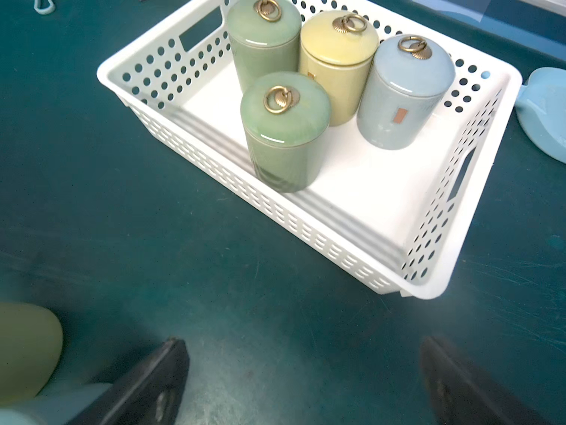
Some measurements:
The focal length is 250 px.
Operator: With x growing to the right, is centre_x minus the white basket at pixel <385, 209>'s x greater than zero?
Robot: No.
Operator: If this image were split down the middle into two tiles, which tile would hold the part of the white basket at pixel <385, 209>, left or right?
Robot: Right.
